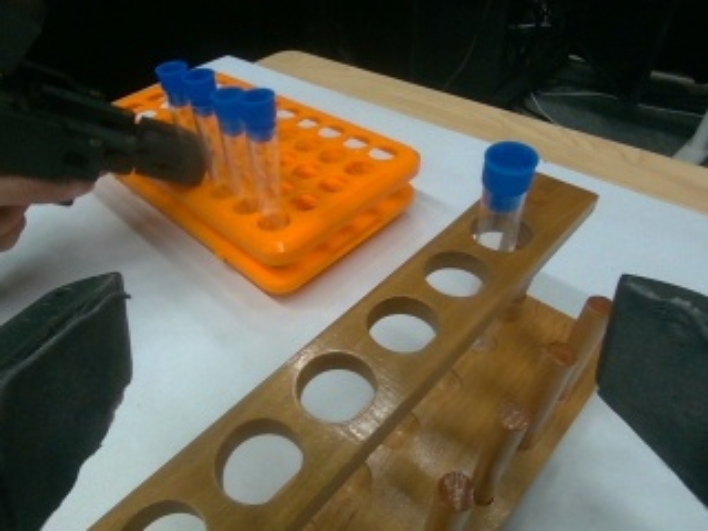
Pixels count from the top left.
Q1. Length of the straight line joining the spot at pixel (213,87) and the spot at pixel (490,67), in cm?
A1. 149.0 centimeters

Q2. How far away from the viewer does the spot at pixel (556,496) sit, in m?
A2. 0.198 meters

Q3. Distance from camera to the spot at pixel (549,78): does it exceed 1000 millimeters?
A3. yes

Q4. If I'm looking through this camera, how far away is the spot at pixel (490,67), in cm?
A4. 153.6 centimeters

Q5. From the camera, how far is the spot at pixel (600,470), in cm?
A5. 20.5 centimeters

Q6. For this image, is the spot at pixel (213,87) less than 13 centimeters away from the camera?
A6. no

